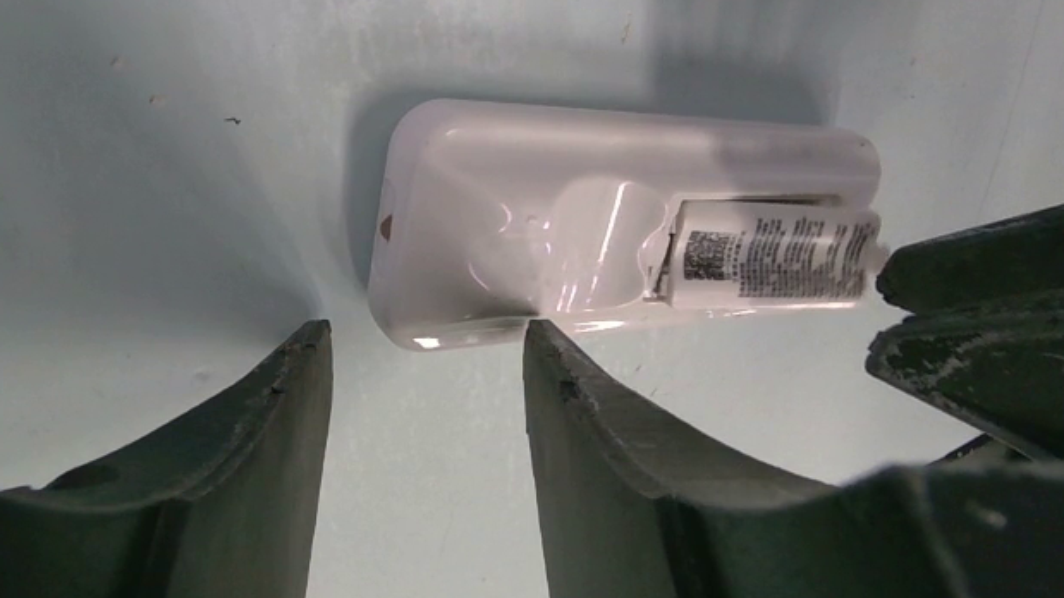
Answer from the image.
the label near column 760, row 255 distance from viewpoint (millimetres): 162
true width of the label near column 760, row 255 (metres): 0.02
